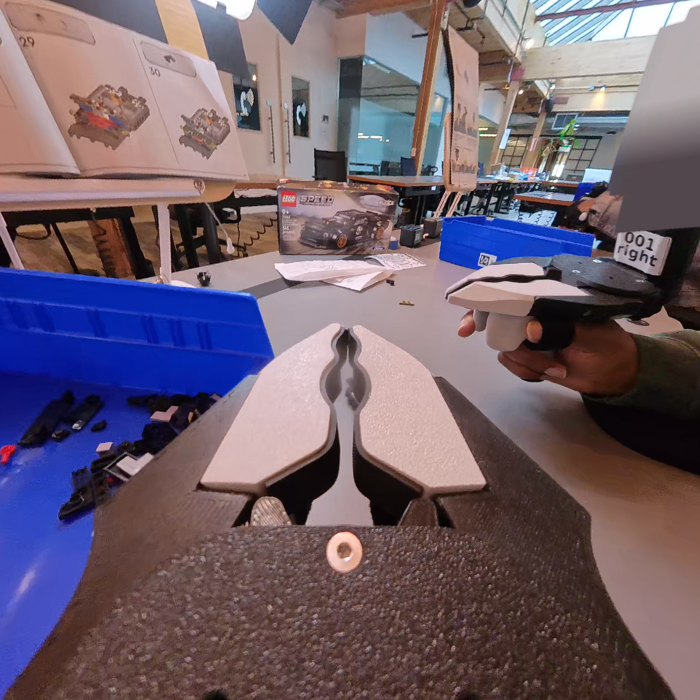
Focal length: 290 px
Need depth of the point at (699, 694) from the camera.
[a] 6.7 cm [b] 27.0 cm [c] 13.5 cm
c
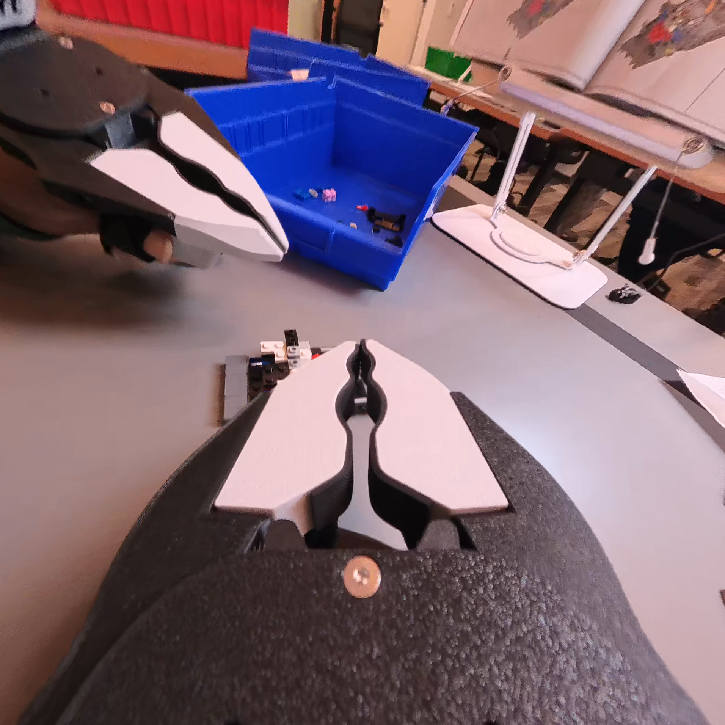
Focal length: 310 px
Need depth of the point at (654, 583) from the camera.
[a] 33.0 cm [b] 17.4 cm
b
